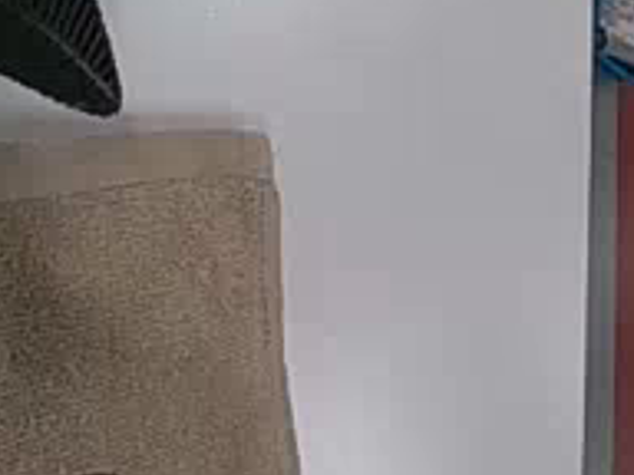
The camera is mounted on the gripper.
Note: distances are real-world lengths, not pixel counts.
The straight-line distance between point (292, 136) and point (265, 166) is 17 mm.
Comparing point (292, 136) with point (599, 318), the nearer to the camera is point (292, 136).
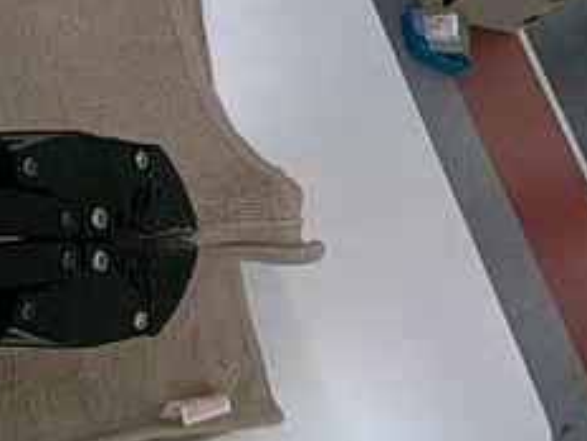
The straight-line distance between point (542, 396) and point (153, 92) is 1835 mm.
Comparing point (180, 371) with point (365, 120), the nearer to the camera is point (180, 371).
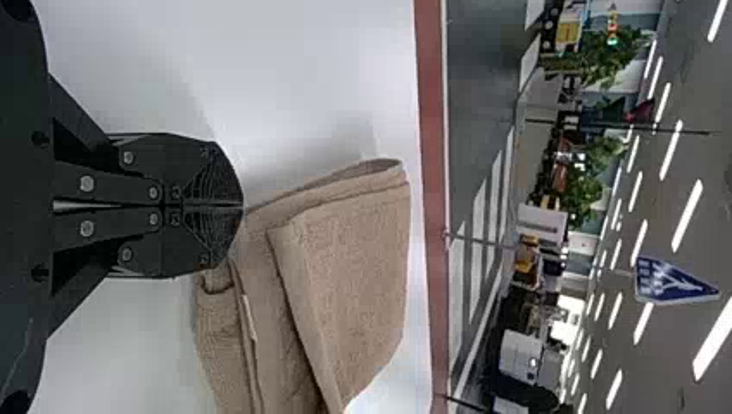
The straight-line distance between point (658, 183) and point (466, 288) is 5479 mm.
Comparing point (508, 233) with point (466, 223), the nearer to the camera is point (466, 223).
